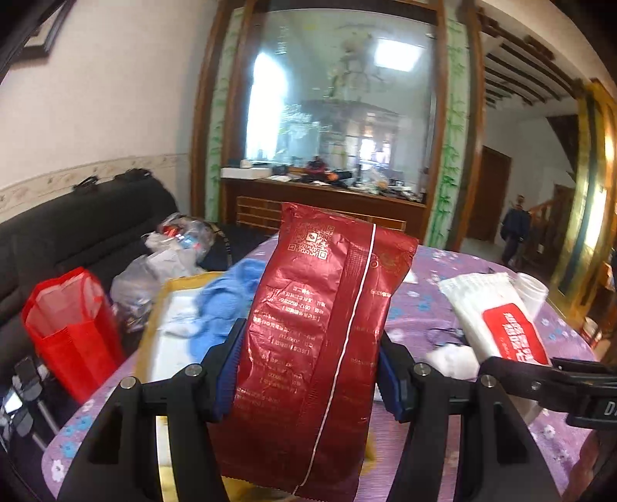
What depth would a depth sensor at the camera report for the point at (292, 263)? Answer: 0.113 meters
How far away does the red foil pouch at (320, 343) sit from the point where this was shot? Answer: 0.094 meters
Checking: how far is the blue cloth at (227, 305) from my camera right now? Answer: 0.261 meters
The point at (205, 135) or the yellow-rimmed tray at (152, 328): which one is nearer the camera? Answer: the yellow-rimmed tray at (152, 328)
